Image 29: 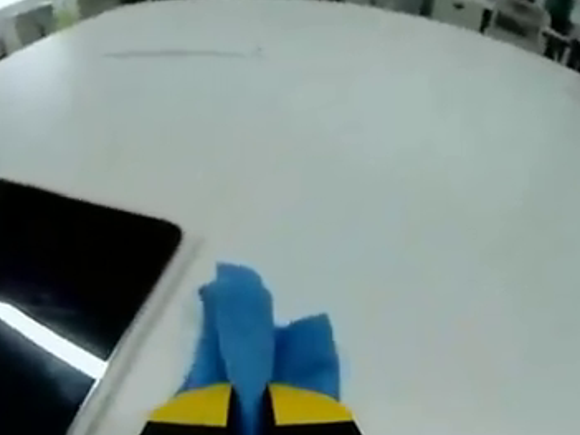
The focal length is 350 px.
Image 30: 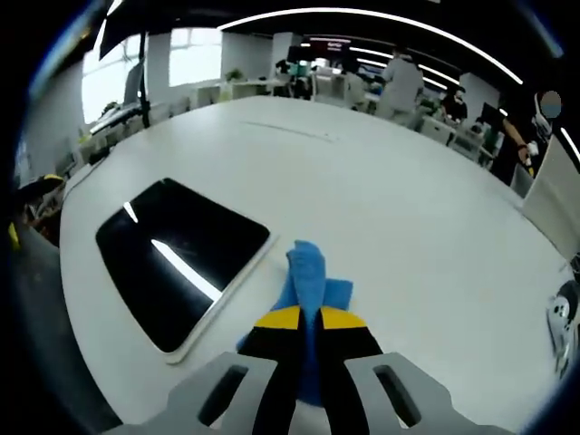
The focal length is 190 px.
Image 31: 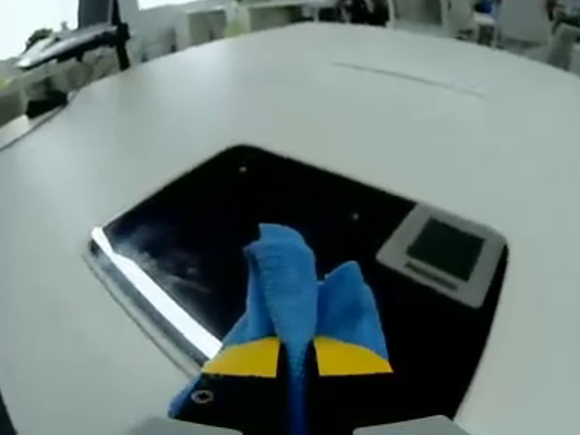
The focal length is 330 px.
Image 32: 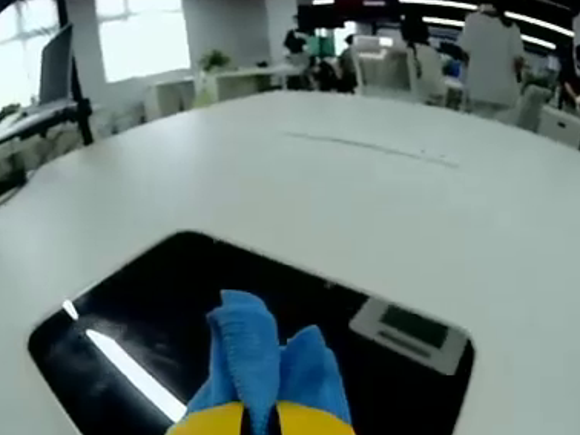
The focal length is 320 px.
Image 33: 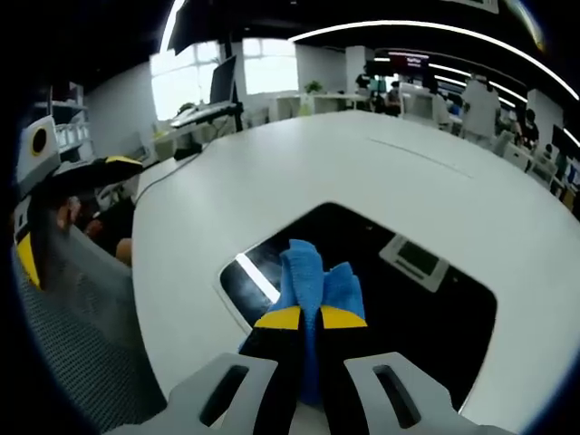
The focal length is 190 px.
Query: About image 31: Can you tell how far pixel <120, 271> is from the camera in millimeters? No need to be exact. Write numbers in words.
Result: One hundred sixty-seven millimetres.
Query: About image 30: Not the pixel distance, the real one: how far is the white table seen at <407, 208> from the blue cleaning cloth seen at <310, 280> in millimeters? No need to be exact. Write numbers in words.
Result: Two hundred twenty-one millimetres.
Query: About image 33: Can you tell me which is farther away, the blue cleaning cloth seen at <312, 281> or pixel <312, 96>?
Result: Pixel <312, 96>.
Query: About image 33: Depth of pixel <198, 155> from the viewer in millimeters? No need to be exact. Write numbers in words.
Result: Four hundred sixty-nine millimetres.
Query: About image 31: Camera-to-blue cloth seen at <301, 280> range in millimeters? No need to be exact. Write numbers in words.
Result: One hundred twenty millimetres.
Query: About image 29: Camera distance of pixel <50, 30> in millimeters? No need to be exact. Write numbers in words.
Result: Three thousand two hundred twenty-three millimetres.
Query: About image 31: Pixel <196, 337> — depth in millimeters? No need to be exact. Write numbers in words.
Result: One hundred thirty-seven millimetres.
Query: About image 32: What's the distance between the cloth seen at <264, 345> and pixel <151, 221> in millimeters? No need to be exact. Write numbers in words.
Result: Two hundred thirteen millimetres.
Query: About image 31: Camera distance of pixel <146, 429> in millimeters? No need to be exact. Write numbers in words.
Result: Fifty-one millimetres.
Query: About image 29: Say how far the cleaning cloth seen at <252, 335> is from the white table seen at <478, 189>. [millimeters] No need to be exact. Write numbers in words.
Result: Two hundred nine millimetres.
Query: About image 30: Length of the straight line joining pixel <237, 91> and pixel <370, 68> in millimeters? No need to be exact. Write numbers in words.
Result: Three thousand six hundred eighty-six millimetres.
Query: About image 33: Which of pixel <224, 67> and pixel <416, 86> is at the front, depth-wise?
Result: Pixel <224, 67>.
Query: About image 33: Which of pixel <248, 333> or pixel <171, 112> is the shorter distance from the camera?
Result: Pixel <248, 333>.
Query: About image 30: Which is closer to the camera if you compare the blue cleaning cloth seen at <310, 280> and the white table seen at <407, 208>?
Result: The blue cleaning cloth.
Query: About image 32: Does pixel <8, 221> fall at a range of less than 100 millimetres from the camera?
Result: Nope.
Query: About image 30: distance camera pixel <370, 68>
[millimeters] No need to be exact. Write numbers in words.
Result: Three thousand eight hundred three millimetres.
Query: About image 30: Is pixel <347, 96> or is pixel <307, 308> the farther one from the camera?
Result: Pixel <347, 96>.
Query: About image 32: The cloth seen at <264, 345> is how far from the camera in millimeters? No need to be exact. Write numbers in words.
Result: One hundred thirteen millimetres.
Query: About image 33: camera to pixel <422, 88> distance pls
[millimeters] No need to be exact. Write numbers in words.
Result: One thousand three hundred ninety-seven millimetres.
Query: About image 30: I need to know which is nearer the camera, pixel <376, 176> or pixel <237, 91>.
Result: Pixel <376, 176>.
